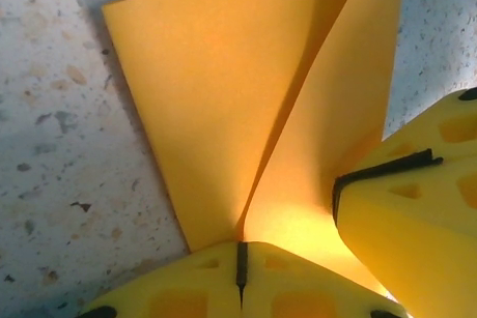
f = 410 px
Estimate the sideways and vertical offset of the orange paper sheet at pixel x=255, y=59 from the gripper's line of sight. Right: 2 mm, up: 46 mm
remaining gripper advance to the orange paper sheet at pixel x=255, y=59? 12 mm
